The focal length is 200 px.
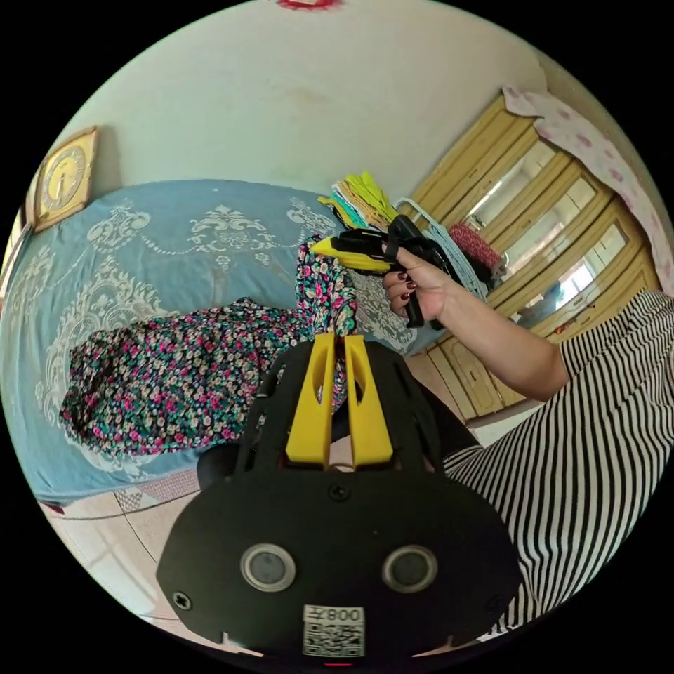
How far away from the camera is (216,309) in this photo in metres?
0.472

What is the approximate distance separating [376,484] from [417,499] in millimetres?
14

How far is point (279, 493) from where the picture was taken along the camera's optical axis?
4.7 centimetres

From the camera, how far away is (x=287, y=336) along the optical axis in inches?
21.01

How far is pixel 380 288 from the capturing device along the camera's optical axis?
35.64 inches

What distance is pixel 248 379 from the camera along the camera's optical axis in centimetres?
41.8

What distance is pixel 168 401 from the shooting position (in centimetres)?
29.8

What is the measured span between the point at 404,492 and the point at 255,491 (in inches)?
1.79

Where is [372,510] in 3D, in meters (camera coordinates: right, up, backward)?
(0.009, -0.048, -0.044)

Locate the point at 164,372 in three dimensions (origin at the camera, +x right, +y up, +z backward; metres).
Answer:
(-0.374, -0.063, -0.318)

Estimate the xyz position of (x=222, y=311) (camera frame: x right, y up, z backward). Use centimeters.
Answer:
(-32.0, 8.7, -48.0)

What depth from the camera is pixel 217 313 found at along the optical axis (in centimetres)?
46.7

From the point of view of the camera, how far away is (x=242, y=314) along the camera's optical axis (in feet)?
1.649

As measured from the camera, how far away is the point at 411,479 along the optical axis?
5.0cm
